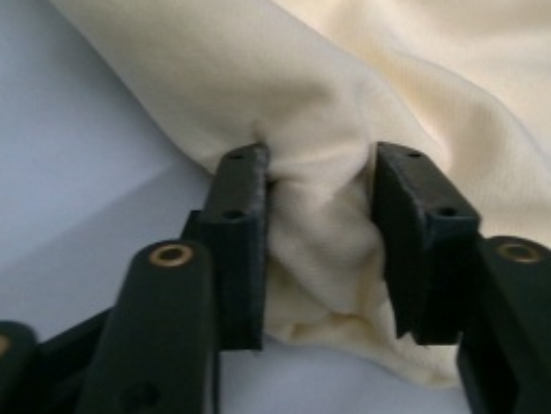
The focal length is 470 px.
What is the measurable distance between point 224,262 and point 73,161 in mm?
65

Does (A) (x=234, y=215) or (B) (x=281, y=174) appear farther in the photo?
(B) (x=281, y=174)

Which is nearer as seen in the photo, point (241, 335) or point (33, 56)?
point (241, 335)

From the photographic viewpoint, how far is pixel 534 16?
6.49 inches

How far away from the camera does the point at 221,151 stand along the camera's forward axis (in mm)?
117

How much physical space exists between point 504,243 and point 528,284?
12mm

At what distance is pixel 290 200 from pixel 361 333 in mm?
42

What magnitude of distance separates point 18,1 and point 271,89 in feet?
0.256

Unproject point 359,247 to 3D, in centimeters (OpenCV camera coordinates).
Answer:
(1.9, 0.9, 10.5)

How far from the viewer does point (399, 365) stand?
0.128 metres

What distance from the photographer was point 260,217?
0.085m

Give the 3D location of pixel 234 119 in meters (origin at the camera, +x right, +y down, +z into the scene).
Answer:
(-0.010, -0.021, 0.112)

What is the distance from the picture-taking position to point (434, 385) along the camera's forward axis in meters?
0.132

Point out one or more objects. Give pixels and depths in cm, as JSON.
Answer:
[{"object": "garment", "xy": [440, 54], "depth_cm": 15.4}]

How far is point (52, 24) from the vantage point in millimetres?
130

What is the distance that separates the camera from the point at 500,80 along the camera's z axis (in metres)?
0.159

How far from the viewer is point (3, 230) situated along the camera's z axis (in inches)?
4.52

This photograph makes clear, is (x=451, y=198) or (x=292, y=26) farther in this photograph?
(x=292, y=26)
